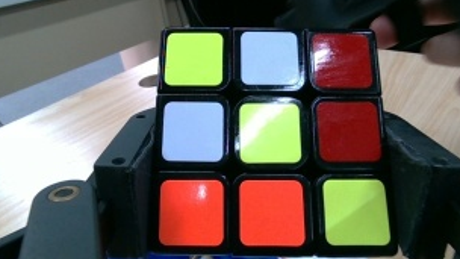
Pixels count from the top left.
[request] How much jaw opening does the cube require in cm? Format: JSON
[reply] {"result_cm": 5.9}
[request] depth from camera for the cube
(in cm) Format: JSON
[reply] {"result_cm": 8.5}
